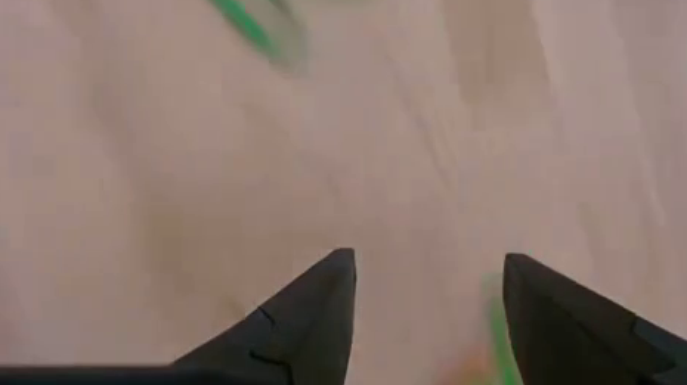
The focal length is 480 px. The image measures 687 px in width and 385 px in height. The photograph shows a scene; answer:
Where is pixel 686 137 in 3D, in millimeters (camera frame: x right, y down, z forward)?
(181, -29, 234)

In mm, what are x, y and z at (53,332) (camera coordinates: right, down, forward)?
(-102, 50, 181)

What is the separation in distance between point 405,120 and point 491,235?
0.065m

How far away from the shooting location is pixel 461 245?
0.209 m

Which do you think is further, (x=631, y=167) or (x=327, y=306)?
(x=631, y=167)

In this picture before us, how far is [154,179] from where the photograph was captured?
0.616 feet

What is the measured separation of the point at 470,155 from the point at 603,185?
7.3 centimetres

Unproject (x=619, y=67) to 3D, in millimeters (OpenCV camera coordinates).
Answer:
(139, -63, 227)

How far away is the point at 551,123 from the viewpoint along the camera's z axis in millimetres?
219

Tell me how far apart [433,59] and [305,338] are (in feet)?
0.557

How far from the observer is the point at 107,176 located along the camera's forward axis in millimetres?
185

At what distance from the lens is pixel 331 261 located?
0.096 metres

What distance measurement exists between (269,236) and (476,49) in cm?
12.4

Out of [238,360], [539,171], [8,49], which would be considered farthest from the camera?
[539,171]

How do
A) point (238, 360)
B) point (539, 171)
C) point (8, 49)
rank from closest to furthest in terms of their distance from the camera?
point (238, 360), point (8, 49), point (539, 171)

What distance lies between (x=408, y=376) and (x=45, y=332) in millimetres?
138

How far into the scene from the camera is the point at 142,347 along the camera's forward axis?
186mm

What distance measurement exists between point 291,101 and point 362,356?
109mm

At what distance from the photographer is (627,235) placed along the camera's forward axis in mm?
226

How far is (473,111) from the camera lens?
0.696 feet

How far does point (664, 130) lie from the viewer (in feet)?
0.758

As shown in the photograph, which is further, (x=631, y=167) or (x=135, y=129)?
(x=631, y=167)

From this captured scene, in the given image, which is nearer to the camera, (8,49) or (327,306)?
(327,306)
